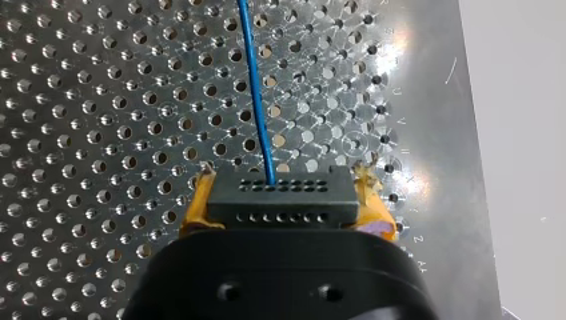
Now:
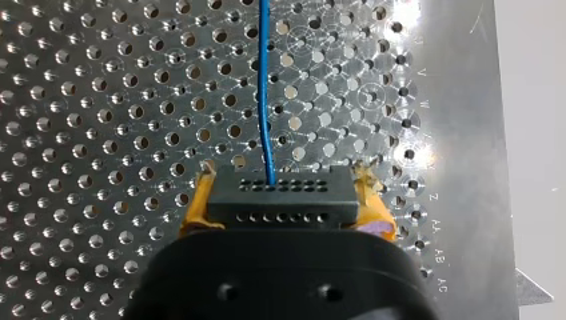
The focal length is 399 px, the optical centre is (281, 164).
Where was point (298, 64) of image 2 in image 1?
[280, 85]
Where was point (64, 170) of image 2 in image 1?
[54, 189]
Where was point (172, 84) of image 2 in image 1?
[160, 105]
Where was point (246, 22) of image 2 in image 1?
[230, 46]
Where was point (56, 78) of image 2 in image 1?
[47, 101]
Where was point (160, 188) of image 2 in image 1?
[147, 206]
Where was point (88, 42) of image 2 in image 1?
[79, 66]
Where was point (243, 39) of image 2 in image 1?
[228, 62]
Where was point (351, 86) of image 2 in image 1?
[331, 104]
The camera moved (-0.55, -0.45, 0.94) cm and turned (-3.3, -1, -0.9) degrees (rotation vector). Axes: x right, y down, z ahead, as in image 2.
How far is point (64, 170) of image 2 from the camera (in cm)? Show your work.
In image 1: (54, 189)
Lens distortion: small
Corrected for the turn = (54, 189) rotated by (3.3, 1, 0.9) degrees = (63, 162)
Shift in y = 162 − 170 = -8 px, too small to triangulate
Depth by eye ≈ 26.4 cm
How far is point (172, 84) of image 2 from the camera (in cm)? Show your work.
In image 1: (160, 105)
Lens distortion: small
Corrected for the turn = (160, 105) rotated by (3.3, 1, 0.9) degrees = (167, 80)
Shift in x = 167 − 172 = -5 px, too small to triangulate
Depth by eye ≈ 25.7 cm
